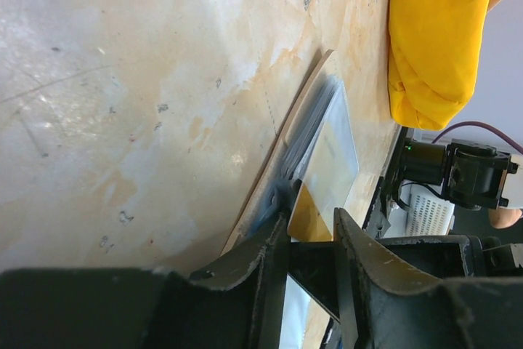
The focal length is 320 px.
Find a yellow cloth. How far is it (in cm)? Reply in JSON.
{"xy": [435, 27], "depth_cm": 25.6}
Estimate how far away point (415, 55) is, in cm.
27.7
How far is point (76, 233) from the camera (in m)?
0.066
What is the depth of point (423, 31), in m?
0.262
